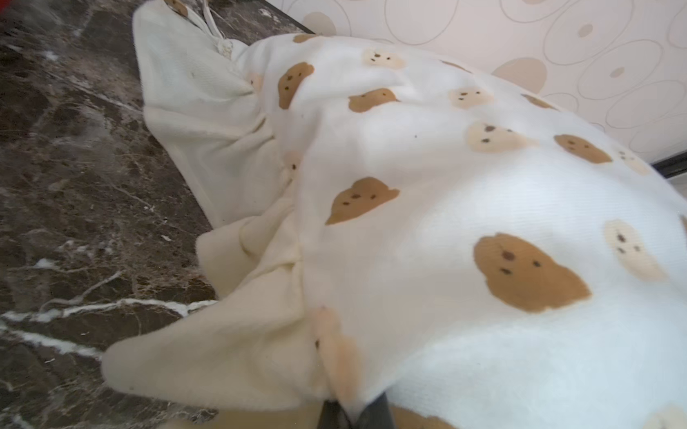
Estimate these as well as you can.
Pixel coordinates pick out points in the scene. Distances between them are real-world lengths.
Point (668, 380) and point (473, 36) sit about 18.6 in from each other.
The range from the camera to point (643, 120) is 20.5 in.
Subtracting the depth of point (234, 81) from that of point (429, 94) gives -2.8 in.
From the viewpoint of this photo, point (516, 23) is 15.9 in away.
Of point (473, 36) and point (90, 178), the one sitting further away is point (473, 36).
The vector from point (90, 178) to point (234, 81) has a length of 5.6 in.
